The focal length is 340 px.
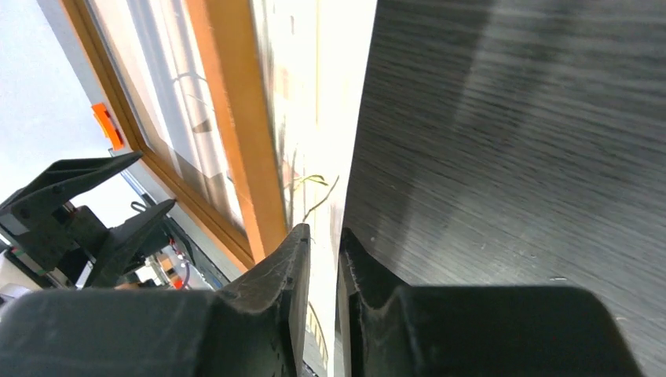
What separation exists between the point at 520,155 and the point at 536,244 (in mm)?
32

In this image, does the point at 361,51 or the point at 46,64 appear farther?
the point at 46,64

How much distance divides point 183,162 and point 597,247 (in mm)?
350

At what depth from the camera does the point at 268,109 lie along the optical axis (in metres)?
0.178

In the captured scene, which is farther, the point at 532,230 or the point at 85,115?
the point at 85,115

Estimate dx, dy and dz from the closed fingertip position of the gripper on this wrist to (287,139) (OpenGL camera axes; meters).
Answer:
(-0.019, 0.046, -0.032)

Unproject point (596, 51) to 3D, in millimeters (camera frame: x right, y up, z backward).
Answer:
(60, 32, -76)

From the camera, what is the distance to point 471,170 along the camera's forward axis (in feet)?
0.375

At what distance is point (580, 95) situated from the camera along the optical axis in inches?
3.22

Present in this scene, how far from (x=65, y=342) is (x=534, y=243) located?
0.398 feet

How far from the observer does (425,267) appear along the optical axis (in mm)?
157

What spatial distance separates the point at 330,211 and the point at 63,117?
0.818 metres

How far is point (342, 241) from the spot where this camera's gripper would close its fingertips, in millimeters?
30

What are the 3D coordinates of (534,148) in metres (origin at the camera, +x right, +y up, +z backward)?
(0.058, 0.012, -0.096)

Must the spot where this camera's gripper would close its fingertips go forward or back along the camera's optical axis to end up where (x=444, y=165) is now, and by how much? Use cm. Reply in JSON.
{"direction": "back", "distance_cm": 2.8}

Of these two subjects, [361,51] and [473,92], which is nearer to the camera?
[473,92]

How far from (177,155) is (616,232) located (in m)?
0.361

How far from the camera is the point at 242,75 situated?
0.159 meters

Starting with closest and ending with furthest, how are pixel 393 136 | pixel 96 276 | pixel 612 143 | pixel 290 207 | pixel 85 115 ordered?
pixel 612 143 → pixel 393 136 → pixel 290 207 → pixel 96 276 → pixel 85 115

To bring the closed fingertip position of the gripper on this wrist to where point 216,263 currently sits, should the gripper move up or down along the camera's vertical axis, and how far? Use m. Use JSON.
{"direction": "down", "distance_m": 0.090}

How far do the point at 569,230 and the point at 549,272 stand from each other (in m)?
0.019

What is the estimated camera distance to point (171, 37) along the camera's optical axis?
22.9 cm

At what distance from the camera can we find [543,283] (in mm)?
115

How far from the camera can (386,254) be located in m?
0.175

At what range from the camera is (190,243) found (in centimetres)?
60.2

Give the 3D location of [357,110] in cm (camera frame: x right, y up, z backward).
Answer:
(1.2, 3.3, -13.7)

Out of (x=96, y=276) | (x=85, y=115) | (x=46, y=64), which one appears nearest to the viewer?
(x=96, y=276)
